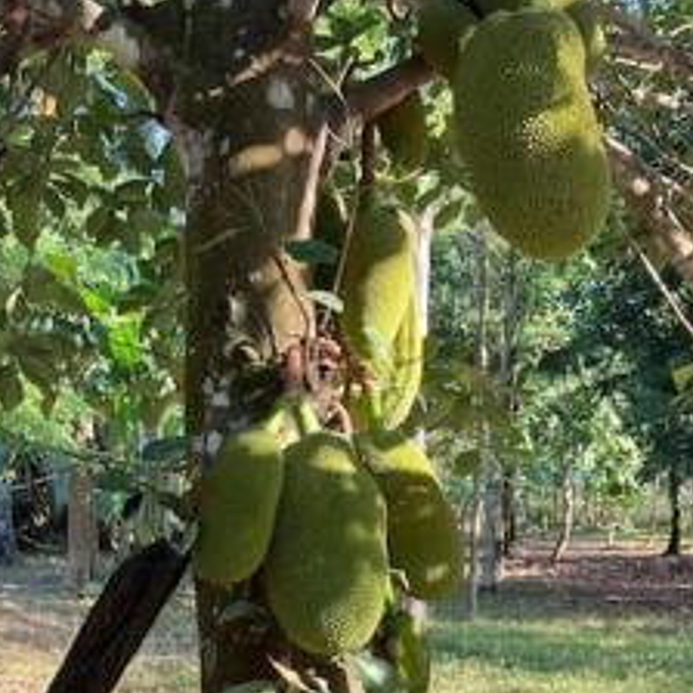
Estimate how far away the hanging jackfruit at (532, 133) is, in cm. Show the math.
Endpoints: (503, 12), (554, 261)
Actual size: about 21.6 cm
Size in the image = sqrt((554 - 503)^2 + (261 - 12)^2) = 254 px
Focal length: about 1520 px
Distance = focal length * actual size / size in the image = 1520 * 21.6 / 254 = 129.3 cm
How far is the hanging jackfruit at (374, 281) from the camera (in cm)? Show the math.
Endpoints: (386, 201), (369, 363)
Actual size: about 17.0 cm
Size in the image = sqrt((386 - 369)^2 + (363 - 201)^2) = 163 px
Distance = focal length * actual size / size in the image = 1520 * 17.0 / 163 = 158.5 cm
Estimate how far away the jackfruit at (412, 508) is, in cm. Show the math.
Endpoints: (395, 436), (437, 601)
Actual size: about 17.3 cm
Size in the image = sqrt((437 - 395)^2 + (601 - 436)^2) = 170 px
Distance = focal length * actual size / size in the image = 1520 * 17.3 / 170 = 154.7 cm
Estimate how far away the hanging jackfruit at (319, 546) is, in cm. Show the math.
Endpoints: (327, 432), (327, 659)
Actual size: about 20.9 cm
Size in the image = 659 - 432 = 227 px
Distance = focal length * actual size / size in the image = 1520 * 20.9 / 227 = 139.9 cm
